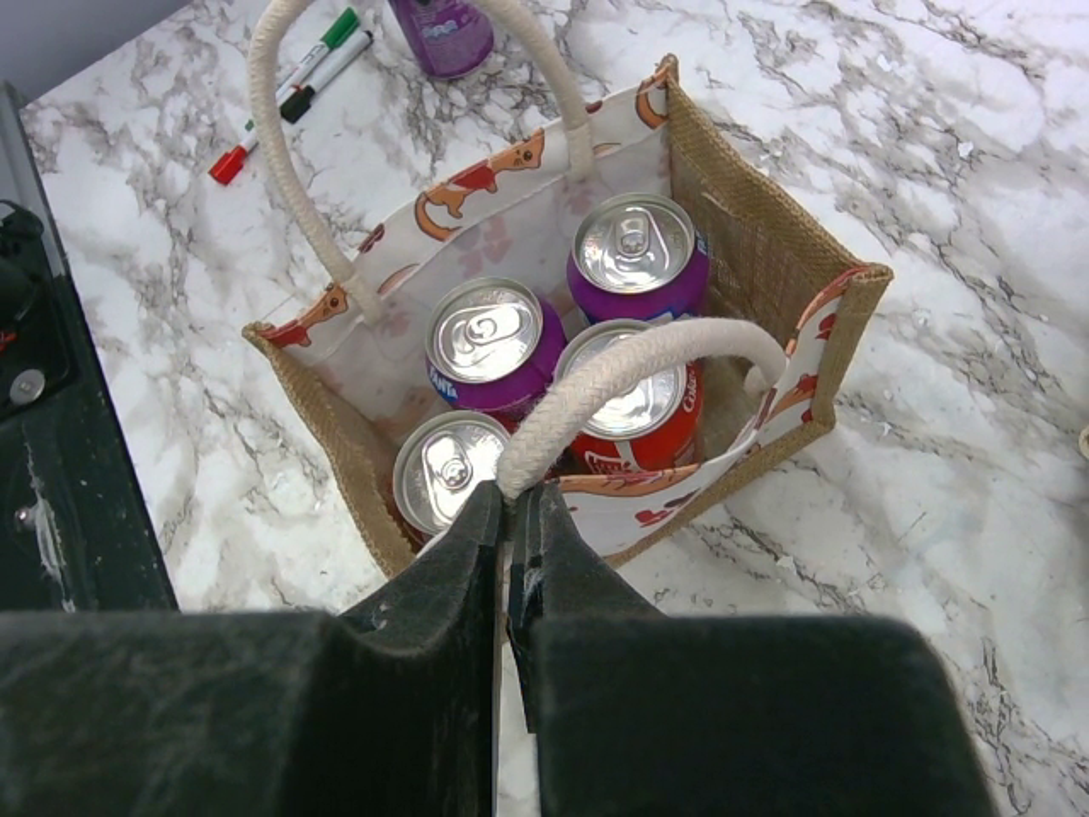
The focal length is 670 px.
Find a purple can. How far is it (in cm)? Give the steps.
Location: (448, 33)
Endpoints: (407, 39), (492, 39)
Size in the image = 492 - 407 = 85 px
Actual size ~ 6.6 cm
Distance from the camera = focal length * actual size / size in the image = 670 * 6.6 / 85 = 52.0 cm
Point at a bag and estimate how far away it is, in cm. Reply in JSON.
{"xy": [349, 366], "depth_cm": 31.0}
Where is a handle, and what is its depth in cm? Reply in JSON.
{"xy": [633, 358], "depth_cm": 14.2}
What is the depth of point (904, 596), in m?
0.324
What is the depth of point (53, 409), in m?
0.484
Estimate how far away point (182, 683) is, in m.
0.032
